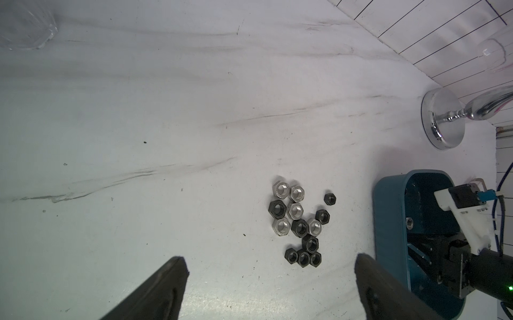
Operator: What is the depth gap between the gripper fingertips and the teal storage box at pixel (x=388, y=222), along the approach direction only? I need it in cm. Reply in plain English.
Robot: For the fingertips to be even with the teal storage box at pixel (x=388, y=222), the arm must advance 17.2 centimeters.
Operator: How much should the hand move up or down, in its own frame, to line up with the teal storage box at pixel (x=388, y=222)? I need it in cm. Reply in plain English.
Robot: The up/down offset of the teal storage box at pixel (x=388, y=222) from the tool axis, in the gripper's frame, is 14.4 centimeters down.
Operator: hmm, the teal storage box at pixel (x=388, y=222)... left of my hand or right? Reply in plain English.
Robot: Measured against the claw, the teal storage box at pixel (x=388, y=222) lies right.
